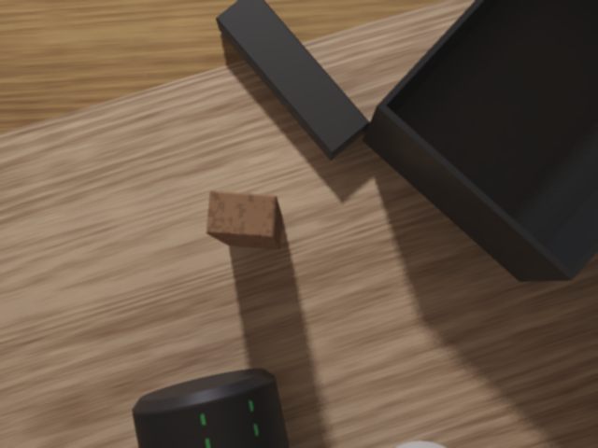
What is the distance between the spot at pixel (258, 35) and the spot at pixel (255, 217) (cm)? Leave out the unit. 11.8
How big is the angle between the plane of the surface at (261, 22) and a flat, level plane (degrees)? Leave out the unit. 0
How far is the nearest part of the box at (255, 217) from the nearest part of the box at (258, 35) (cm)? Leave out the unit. 3.8
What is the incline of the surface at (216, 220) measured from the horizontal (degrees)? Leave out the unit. 0
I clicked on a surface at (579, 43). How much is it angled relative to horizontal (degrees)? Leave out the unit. 0
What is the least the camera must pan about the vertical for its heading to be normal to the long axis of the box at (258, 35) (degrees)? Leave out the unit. 50
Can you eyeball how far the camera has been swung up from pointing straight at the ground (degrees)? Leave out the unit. 5
